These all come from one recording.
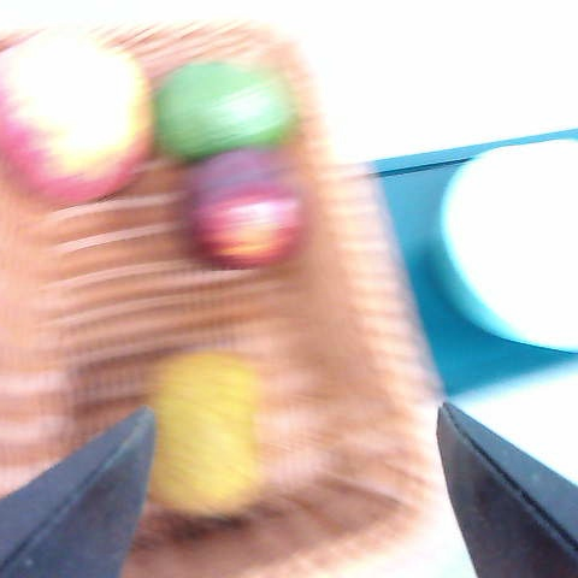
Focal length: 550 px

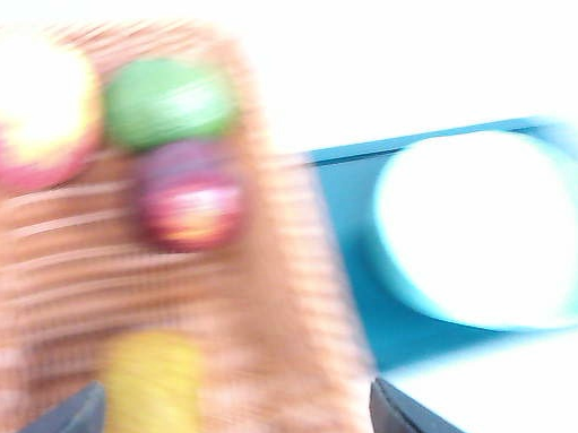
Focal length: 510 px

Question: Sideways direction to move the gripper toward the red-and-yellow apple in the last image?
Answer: left

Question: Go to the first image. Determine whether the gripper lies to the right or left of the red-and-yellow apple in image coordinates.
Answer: right

